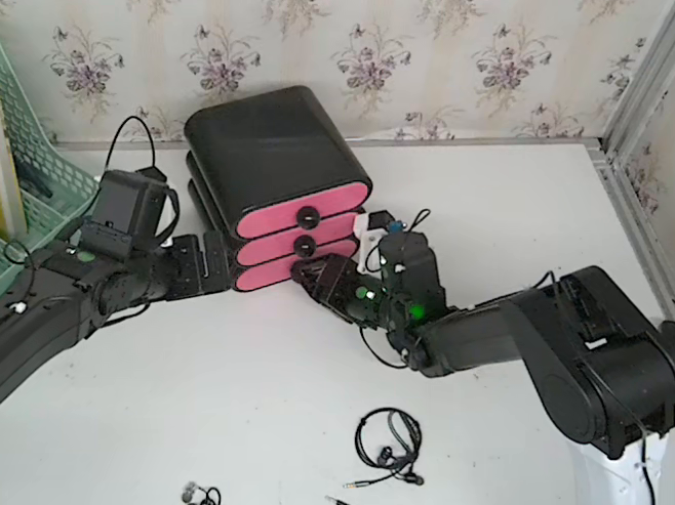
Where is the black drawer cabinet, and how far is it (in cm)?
(247, 151), 99.8 cm
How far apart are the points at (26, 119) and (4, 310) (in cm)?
57.5
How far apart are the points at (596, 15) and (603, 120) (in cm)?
22.0
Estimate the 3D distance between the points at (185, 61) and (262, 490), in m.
0.636
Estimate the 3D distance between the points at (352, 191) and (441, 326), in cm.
24.2
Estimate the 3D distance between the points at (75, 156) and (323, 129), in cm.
47.0
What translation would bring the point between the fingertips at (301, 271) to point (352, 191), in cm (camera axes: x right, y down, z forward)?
5.9, -10.9, -7.7
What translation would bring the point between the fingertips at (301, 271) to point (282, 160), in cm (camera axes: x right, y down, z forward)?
-2.8, -15.1, -3.9
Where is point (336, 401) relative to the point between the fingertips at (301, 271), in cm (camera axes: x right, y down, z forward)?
3.7, 15.6, -8.9
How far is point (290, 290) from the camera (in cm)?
104.3
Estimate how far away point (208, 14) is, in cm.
109.6
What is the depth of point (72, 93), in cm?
119.7
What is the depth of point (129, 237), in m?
0.682
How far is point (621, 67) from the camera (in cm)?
116.8
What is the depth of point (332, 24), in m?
1.111
